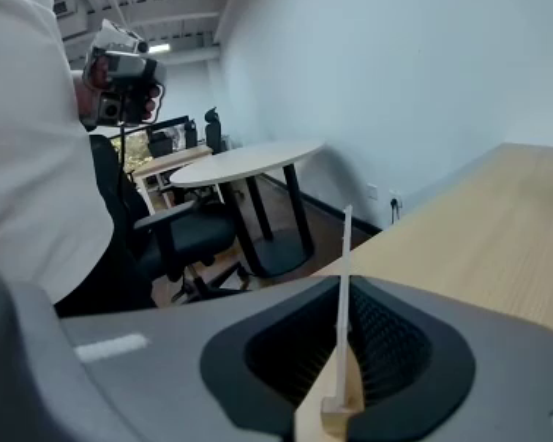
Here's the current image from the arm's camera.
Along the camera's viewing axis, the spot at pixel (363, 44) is 843 mm out.
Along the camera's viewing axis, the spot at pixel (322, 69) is 1230 mm out.
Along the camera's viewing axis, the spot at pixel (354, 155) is 1322 mm out.
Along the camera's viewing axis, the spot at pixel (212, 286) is 1371 mm out.
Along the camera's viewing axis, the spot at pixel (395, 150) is 981 mm out.
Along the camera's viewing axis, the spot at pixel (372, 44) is 796 mm out.
